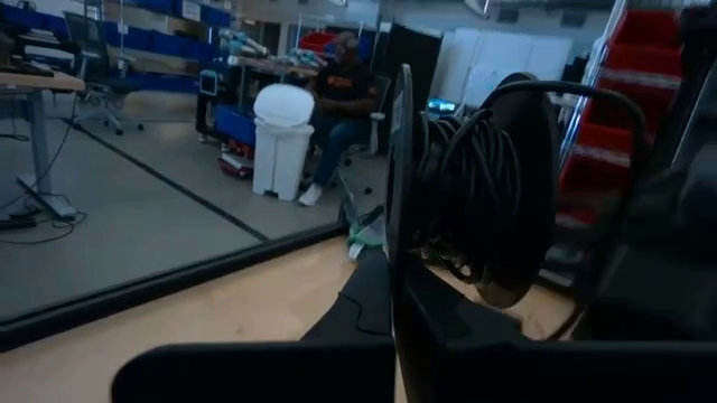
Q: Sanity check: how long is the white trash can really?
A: 88.0cm
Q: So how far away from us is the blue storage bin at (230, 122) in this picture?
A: 321.7cm
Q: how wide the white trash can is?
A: 40.0cm
